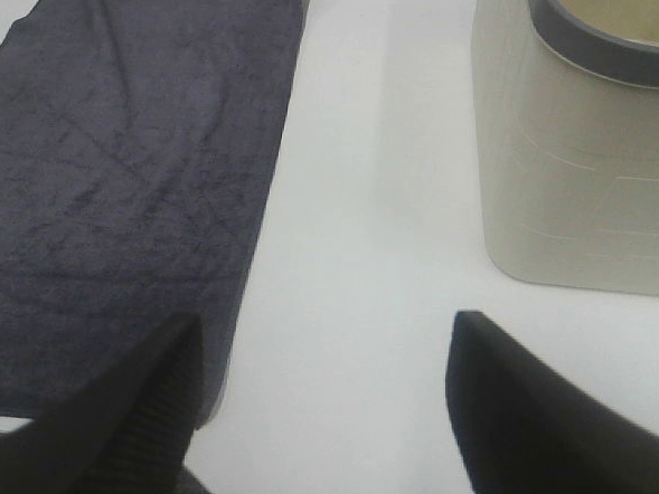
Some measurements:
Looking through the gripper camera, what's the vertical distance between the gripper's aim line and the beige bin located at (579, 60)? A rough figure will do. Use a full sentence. In the wrist camera image, the vertical offset of the beige bin from the gripper's pointing line is 4 cm up.
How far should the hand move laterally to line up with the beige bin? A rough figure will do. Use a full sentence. For the fingers to line up with the beige bin, the hand should shift 12 cm right.
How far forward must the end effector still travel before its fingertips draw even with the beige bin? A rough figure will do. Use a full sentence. The gripper's remaining advance to be level with the beige bin is 16 cm.
